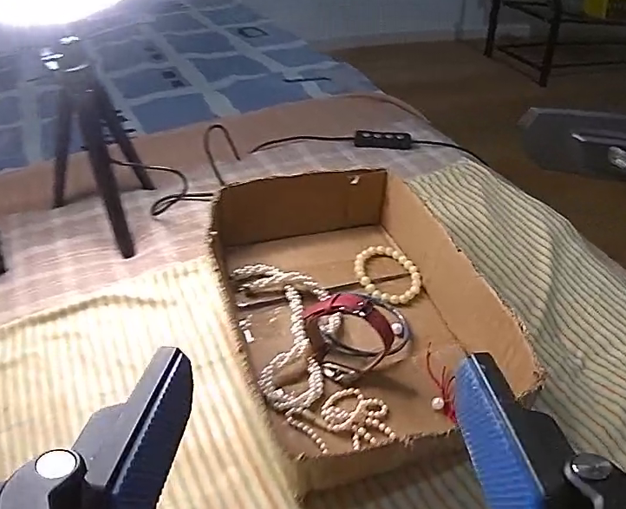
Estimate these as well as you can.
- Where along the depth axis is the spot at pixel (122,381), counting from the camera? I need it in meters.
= 0.368
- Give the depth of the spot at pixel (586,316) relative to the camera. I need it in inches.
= 17.1
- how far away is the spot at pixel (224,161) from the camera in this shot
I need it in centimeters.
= 61.4
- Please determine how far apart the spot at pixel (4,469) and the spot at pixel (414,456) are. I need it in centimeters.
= 27.0
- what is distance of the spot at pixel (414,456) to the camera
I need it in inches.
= 11.6
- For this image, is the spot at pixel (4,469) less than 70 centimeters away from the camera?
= yes
